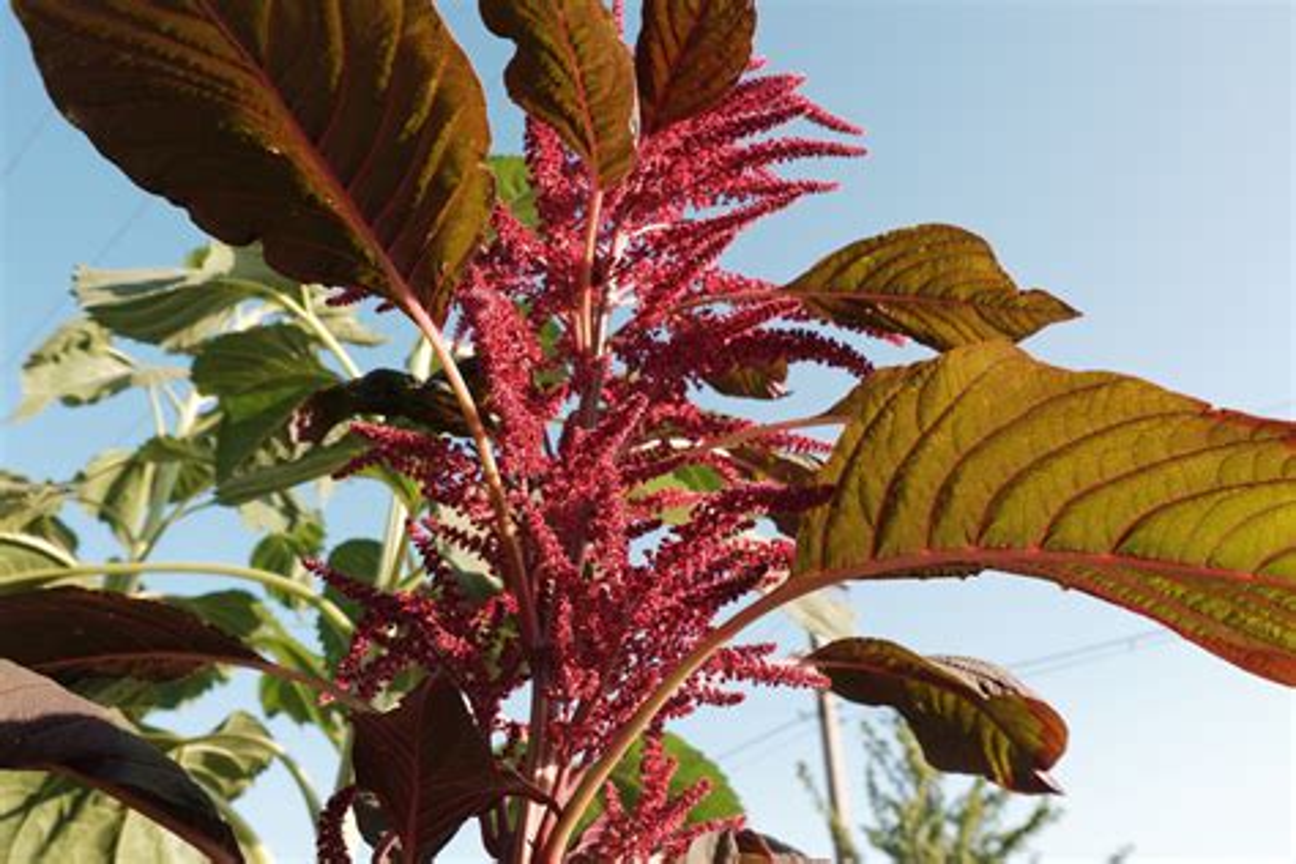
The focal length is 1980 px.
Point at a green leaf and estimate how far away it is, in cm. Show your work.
Location: (925, 288)
Endpoints: (788, 285), (1075, 313)
Apparent size = sqrt((1075 - 788)^2 + (313 - 285)^2) = 288 px
True size ≈ 10.5 cm
Distance = focal length * true size / apparent size = 1980 * 10.5 / 288 = 72.2 cm
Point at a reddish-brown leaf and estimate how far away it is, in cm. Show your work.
Location: (955, 709)
Endpoints: (818, 649), (1056, 761)
Apparent size = sqrt((1056 - 818)^2 + (761 - 649)^2) = 263 px
True size ≈ 9.5 cm
Distance = focal length * true size / apparent size = 1980 * 9.5 / 263 = 71.5 cm
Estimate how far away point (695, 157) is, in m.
0.699
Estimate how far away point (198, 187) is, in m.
0.638
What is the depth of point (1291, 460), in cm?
58.5
